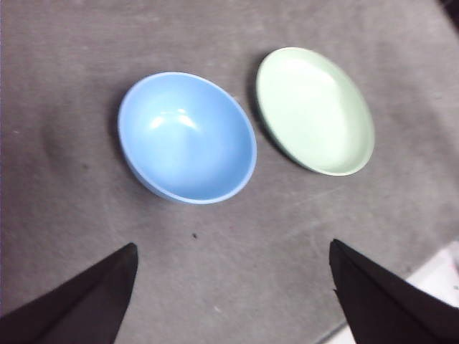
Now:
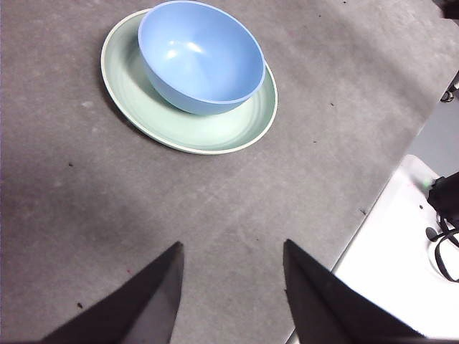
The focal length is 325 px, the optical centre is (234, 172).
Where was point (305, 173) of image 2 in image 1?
[372, 217]
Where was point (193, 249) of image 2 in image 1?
[276, 234]
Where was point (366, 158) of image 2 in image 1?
[422, 228]
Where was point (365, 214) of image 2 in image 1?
[409, 272]
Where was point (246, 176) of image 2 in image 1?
[327, 199]
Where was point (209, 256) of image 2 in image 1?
[286, 246]
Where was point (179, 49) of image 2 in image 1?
[307, 85]
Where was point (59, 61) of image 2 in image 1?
[226, 61]
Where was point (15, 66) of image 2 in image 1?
[198, 52]
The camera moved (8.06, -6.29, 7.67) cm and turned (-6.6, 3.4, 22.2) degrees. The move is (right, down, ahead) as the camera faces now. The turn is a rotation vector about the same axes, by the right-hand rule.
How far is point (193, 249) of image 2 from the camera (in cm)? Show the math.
In image 1: (276, 234)
Lens distortion: small
Corrected for the turn = (276, 234) rotated by (6.6, -3.4, -22.2) degrees = (269, 180)
Disparity in x = 269 - 193 = 76 px
Pixels from centre = 269 - 234 = 35 px
Depth = (focal length * move right - pixels from centre * move ahead) / disparity = (325 * 8.06 - 35 * 7.67) / 76 = (2619.5 - 268.45) / 76 = 2351.05 / 76 = 30.9 cm
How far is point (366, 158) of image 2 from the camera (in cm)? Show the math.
In image 1: (422, 228)
Lens distortion: small
Corrected for the turn = (422, 228) rotated by (6.6, -3.4, -22.2) degrees = (397, 121)
Disparity in y = 121 - 158 = -37 px
Pixels from centre = 121 - 172 = -51 px
Depth = (focal length * move down - pixels from centre * move ahead) / disparity = (325 * (-6.29) - (-51) * 7.67) / (-37) = (-2044.25 - (-391.17)) / (-37) = -1653.08 / (-37) = 44.7 cm
